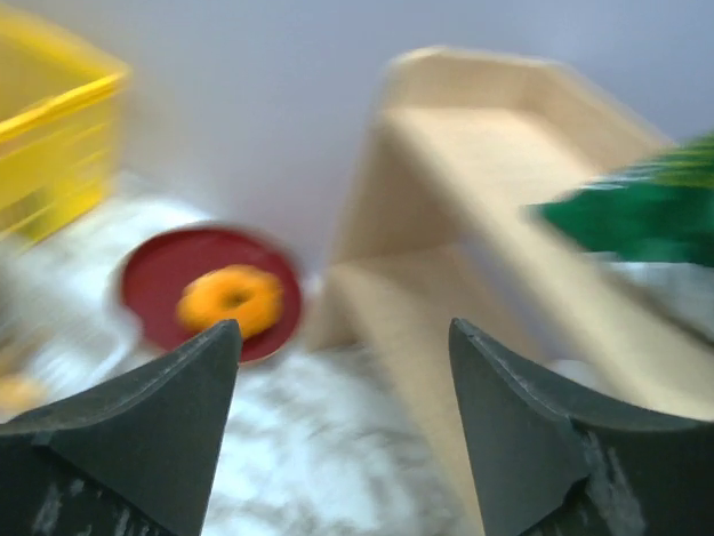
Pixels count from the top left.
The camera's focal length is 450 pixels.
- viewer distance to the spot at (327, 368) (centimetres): 70
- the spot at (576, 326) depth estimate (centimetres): 27
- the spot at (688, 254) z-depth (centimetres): 27
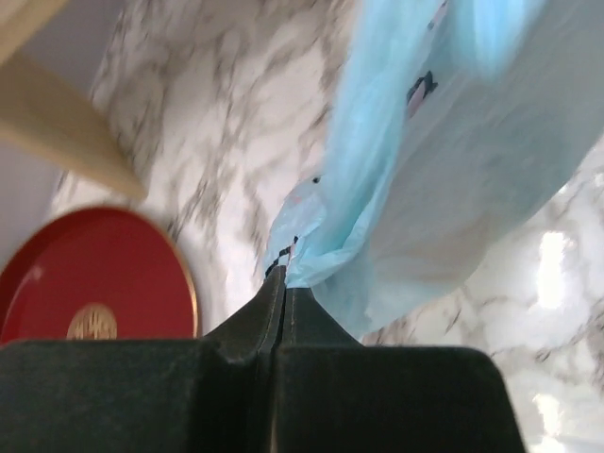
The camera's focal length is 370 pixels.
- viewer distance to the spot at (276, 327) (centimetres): 9
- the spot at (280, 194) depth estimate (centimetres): 39
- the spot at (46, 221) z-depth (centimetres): 49
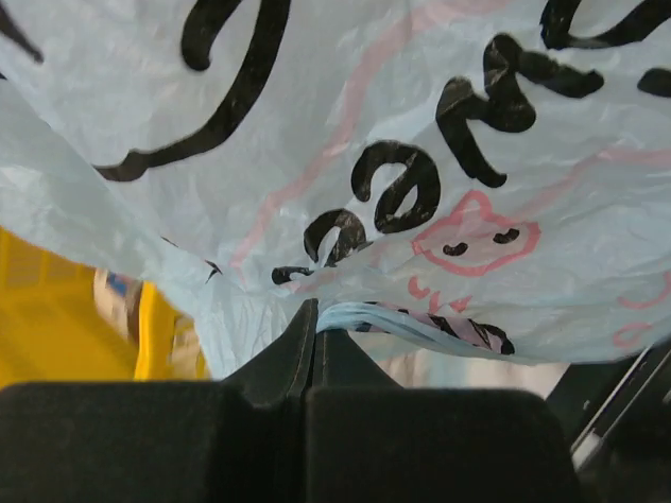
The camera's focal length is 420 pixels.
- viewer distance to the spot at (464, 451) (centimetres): 3
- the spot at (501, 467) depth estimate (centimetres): 3
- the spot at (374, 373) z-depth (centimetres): 8
